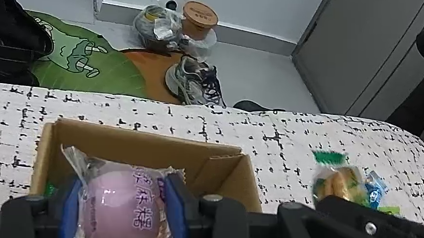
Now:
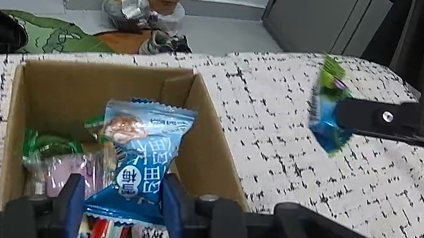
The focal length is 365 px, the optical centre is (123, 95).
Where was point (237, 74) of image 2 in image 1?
[274, 137]
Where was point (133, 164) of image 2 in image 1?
moved
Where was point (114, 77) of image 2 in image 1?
[153, 149]
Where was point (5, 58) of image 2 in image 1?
[28, 90]
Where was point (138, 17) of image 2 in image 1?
[169, 39]
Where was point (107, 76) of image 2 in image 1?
[145, 146]
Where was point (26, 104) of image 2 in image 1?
[49, 164]
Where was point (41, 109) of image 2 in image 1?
[65, 169]
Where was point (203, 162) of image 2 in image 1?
out of view
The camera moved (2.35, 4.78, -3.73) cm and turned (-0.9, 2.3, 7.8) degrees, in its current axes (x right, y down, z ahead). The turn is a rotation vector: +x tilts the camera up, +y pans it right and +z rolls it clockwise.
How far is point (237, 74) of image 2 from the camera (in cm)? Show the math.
Match in image 1: (274, 137)
Lens distortion: too large to triangulate
Depth ≈ 46.7 cm
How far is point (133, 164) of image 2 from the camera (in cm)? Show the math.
Match in image 1: it moved, so can't triangulate
Depth ≈ 14.6 cm
